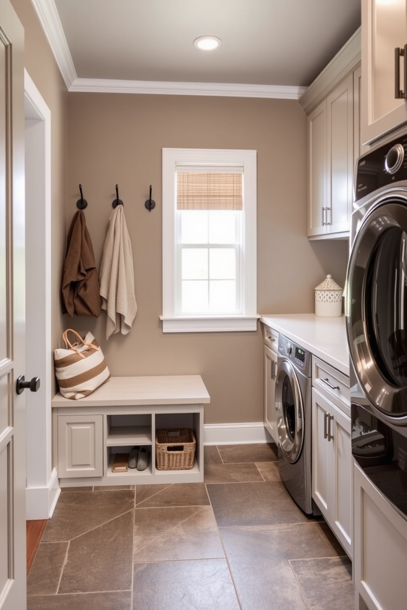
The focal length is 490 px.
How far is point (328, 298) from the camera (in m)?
3.559
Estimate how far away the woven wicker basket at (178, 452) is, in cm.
310.4
